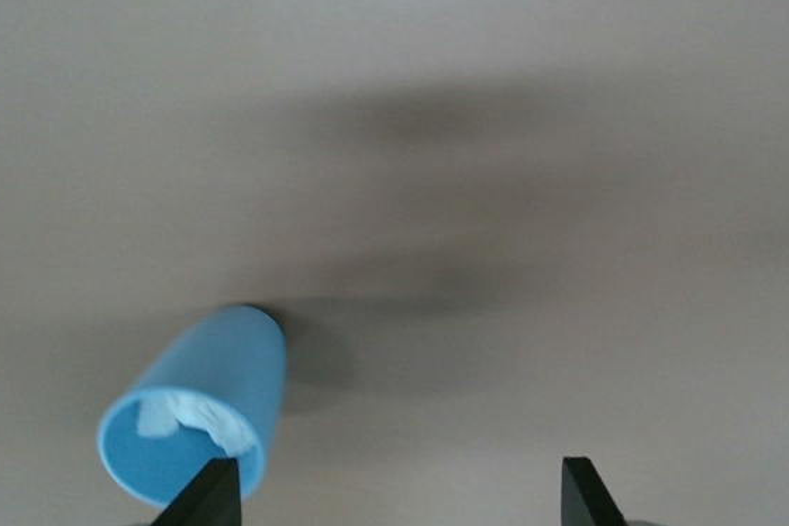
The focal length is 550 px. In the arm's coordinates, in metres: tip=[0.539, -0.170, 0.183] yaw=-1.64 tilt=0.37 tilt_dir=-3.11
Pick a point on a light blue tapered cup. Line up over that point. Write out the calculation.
Light blue tapered cup: at (227, 363)
Spot straight below the gripper: (407, 226)
Error right in the image ≈ -0.096 m
Error up in the image ≈ -0.045 m
Image right, in the arm's axes = (cos(yaw), sin(yaw)) = (cos(-1.64), sin(-1.64)) = (-0.069, -0.998)
Image up, in the arm's axes = (-sin(yaw), cos(yaw)) = (0.998, -0.069)
Move = error right * image right + error up * image up = -0.096 * (-0.069, -0.998) + (-0.045) * (0.998, -0.069) = (-0.038, 0.099) m
Target = tip + move = (0.539, -0.170) + (-0.038, 0.099) = (0.501, -0.071) m
Length of the move = sqrt((-0.038)^2 + 0.099^2) = 0.106 m
Already lined up (within 0.02 m)? 0.106 >= 0.02, so no
